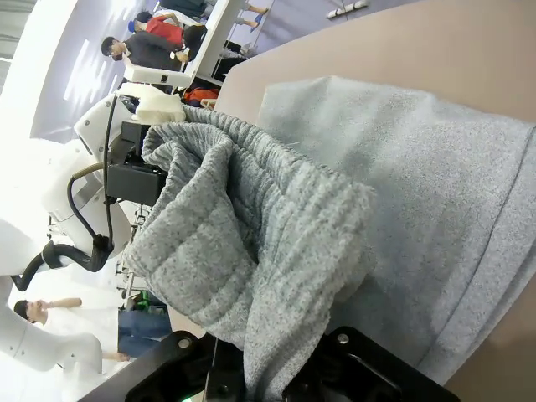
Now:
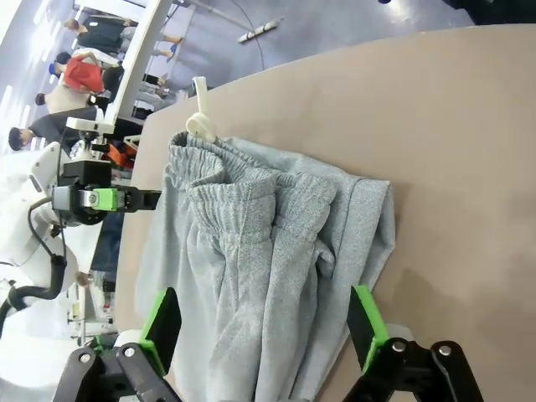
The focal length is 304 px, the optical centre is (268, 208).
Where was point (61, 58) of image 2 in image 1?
[142, 16]
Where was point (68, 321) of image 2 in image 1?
[116, 272]
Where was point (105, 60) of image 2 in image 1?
[188, 23]
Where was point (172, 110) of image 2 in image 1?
[260, 60]
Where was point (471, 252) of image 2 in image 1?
out of view
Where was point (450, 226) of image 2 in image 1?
out of view
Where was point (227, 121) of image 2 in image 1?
[329, 64]
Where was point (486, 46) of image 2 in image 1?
out of view
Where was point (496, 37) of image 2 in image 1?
out of view
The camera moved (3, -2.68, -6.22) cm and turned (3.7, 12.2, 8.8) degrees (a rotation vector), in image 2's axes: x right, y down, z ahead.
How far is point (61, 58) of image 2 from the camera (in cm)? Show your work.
Same point in image 1: (142, 16)
Lens distortion: too large to triangulate
Depth ≈ 279.9 cm
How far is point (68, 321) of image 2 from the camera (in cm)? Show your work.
Same point in image 1: (116, 272)
Lens distortion: too large to triangulate
Depth ≈ 198.4 cm
